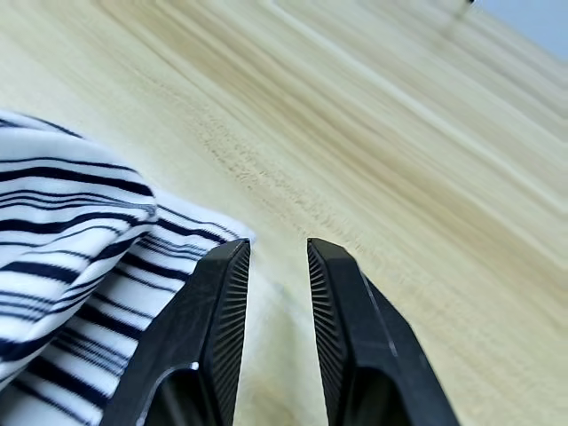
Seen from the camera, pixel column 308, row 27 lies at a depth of 9.9 inches.
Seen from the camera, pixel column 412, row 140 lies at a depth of 7.7 inches.
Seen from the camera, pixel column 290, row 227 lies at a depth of 5.0 inches.
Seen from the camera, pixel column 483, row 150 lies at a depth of 8.6 inches.
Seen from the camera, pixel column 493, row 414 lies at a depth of 4.1 inches.
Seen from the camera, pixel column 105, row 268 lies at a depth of 3.4 inches.
